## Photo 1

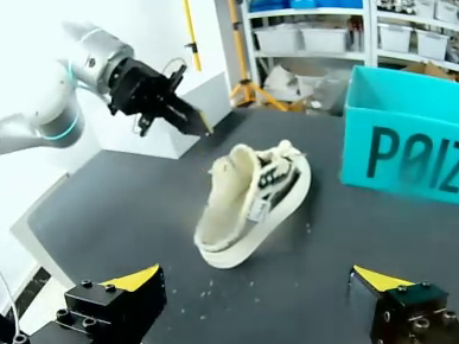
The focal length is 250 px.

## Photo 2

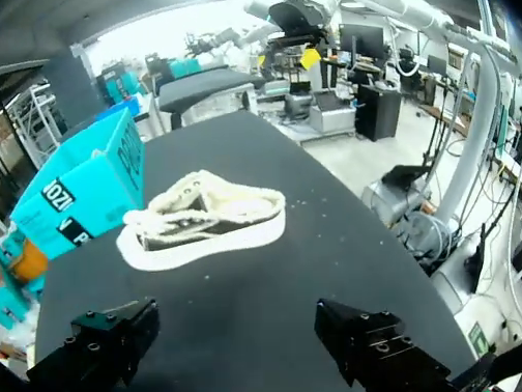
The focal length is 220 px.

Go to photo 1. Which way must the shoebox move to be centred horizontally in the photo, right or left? Left
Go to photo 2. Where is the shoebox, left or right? Left
